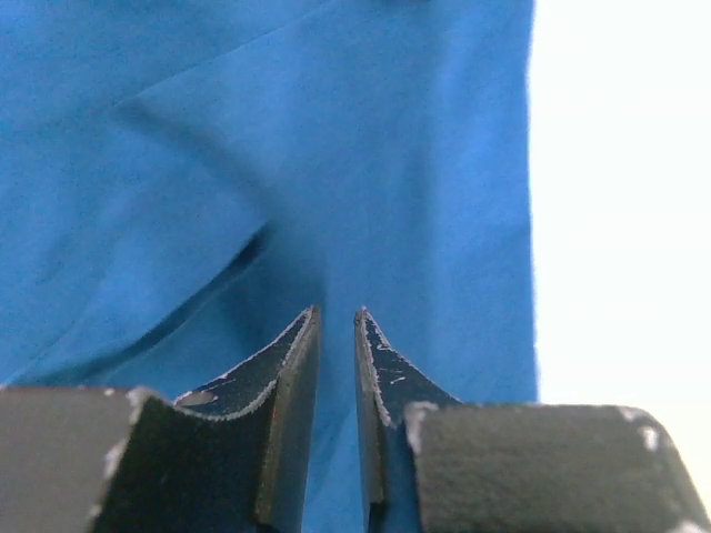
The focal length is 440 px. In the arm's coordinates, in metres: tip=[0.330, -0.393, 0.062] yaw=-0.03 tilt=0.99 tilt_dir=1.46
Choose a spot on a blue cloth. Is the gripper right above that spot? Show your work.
Blue cloth: pixel (171, 128)
Where the gripper would land: (331, 319)
Error right in the picture: about -0.068 m
Error up in the picture: about 0.079 m
Picture right, in the arm's axes = (cos(yaw), sin(yaw)) = (cos(-0.03), sin(-0.03)) = (1.000, -0.030)
Picture up, in the arm's axes = (-sin(yaw), cos(yaw)) = (0.030, 1.000)
Move = error right * picture right + error up * picture up = -0.068 * (1.000, -0.030) + 0.079 * (0.030, 1.000) = (-0.066, 0.081) m
New position = tip + move = (0.330, -0.393) + (-0.066, 0.081) = (0.264, -0.312) m
Length of the move = sqrt((-0.066)^2 + 0.081^2) = 0.104 m
Lined up (within 0.02 m)? 0.104 >= 0.02, so no
